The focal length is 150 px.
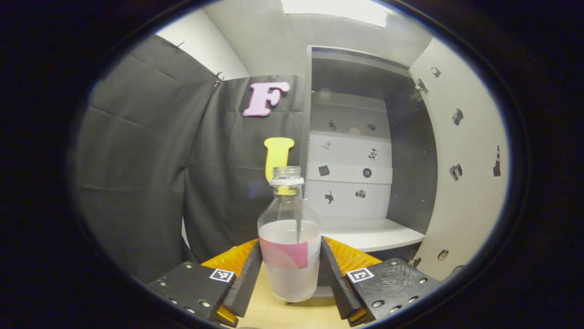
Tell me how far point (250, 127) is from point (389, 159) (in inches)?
32.00

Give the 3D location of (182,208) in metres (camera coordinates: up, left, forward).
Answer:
(-0.316, 0.732, 0.753)

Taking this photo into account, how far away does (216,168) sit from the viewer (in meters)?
0.81

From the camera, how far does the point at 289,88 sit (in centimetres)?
95.0

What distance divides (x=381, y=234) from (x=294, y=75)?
1318 mm

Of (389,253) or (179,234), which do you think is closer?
(389,253)

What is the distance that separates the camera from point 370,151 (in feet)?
1.86

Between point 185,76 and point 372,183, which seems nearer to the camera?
point 372,183

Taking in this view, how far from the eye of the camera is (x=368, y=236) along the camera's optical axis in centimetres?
34.0

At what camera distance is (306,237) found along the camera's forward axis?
104mm

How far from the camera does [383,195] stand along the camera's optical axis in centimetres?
52.9

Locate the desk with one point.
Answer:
(273, 315)

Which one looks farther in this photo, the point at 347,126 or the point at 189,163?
the point at 189,163

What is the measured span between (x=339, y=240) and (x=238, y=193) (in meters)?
0.62

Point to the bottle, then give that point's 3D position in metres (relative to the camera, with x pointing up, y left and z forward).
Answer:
(289, 241), at (-0.067, 0.001, 0.101)

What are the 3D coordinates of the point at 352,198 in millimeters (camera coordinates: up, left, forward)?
(-146, -251, 544)

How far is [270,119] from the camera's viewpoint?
882 millimetres

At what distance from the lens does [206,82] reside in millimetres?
914
